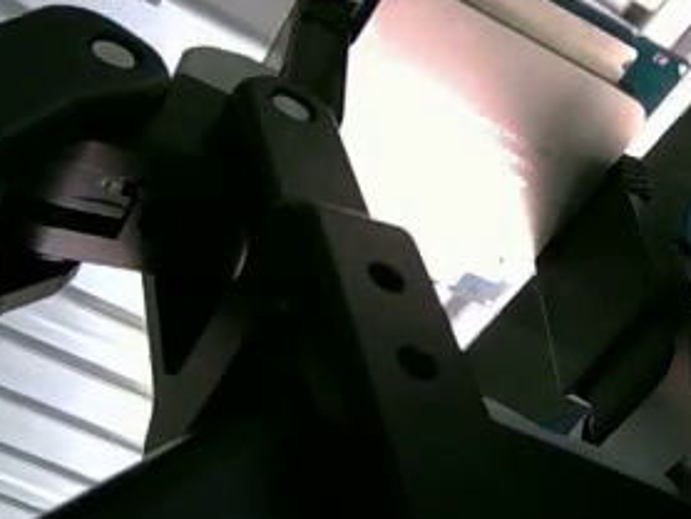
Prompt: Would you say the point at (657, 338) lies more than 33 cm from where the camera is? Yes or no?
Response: no

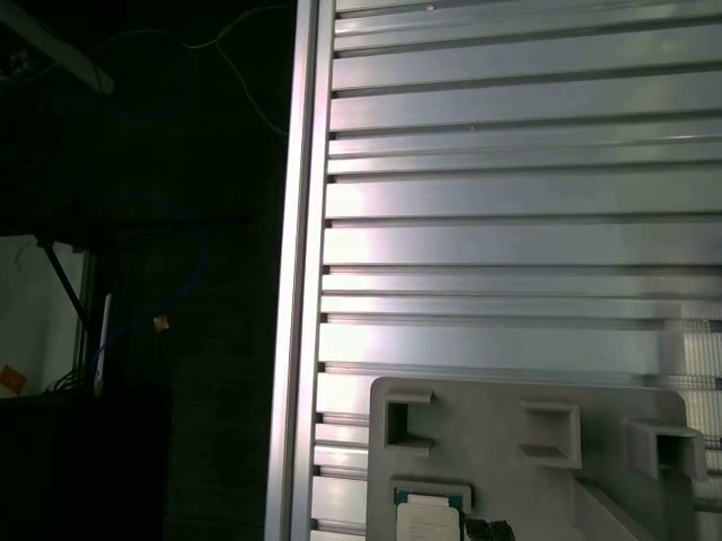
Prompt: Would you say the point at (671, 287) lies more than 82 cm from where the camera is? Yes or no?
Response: no

